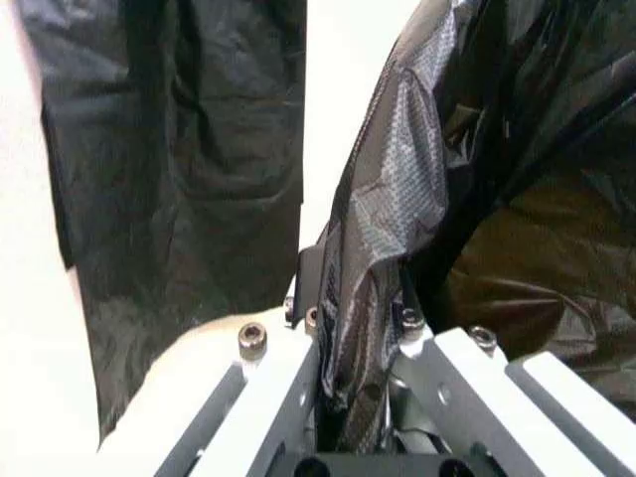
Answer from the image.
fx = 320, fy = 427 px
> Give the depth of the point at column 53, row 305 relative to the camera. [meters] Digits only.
0.323
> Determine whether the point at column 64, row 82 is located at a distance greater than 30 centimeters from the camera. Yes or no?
no
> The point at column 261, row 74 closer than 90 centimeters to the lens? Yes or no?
yes
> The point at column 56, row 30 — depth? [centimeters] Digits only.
21.8
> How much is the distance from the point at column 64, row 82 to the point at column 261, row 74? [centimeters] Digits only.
20.1
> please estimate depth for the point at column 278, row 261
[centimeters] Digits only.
45.3
